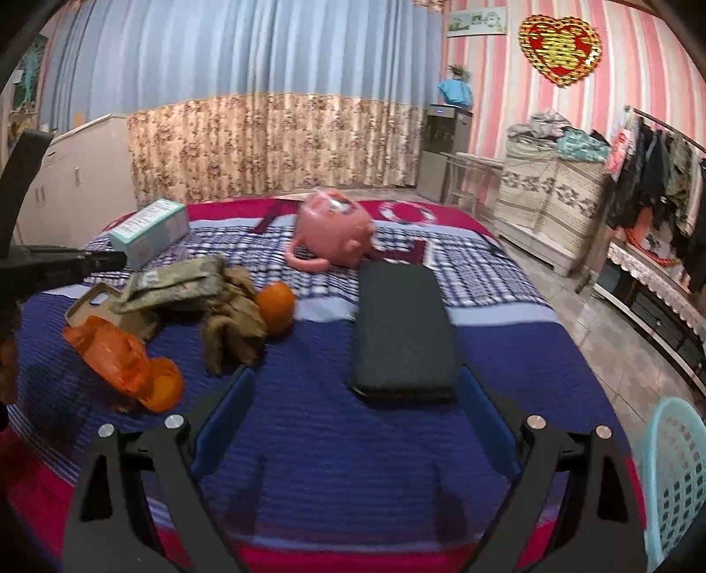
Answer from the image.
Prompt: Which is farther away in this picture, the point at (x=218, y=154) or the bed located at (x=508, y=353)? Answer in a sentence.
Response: When the point at (x=218, y=154) and the bed located at (x=508, y=353) are compared by camera distance, the farther is the point at (x=218, y=154).

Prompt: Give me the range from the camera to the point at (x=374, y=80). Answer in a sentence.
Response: From where the picture was taken, the point at (x=374, y=80) is about 79.3 in away.

